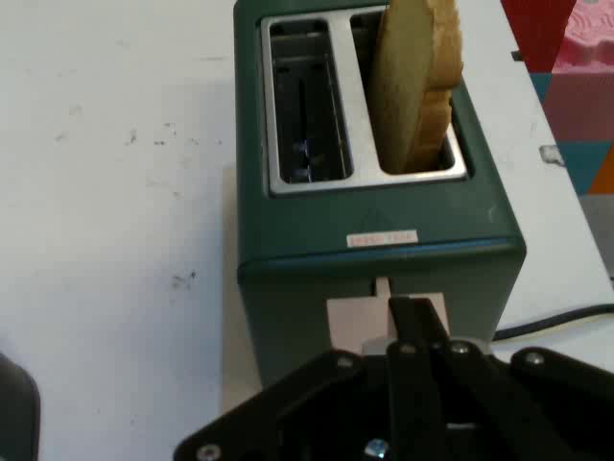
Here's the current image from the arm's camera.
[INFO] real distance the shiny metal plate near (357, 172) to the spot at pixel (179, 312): 8 inches
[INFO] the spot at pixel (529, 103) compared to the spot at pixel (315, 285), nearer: the spot at pixel (315, 285)
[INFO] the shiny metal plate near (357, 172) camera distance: 11 inches
